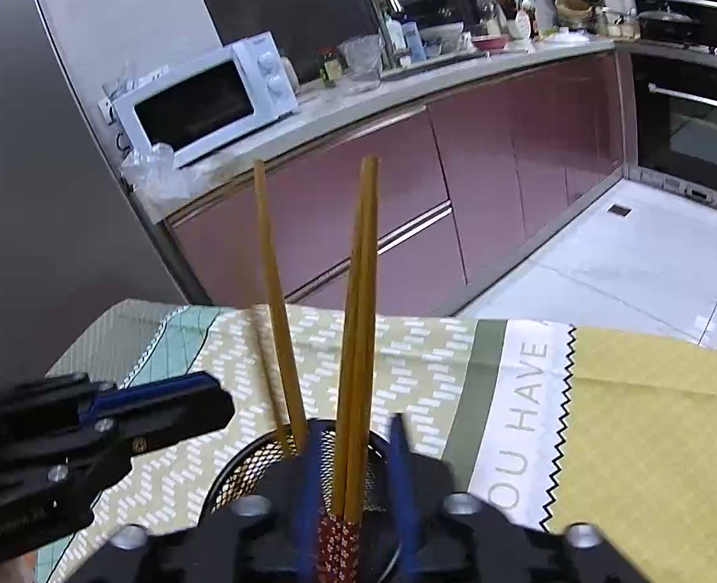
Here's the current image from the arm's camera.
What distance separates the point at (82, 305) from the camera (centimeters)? Approximately 63.0 centimeters.
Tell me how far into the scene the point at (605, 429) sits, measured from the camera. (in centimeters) Approximately 20.4 centimeters.
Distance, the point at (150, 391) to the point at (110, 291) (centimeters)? Approximately 65.9 centimeters.
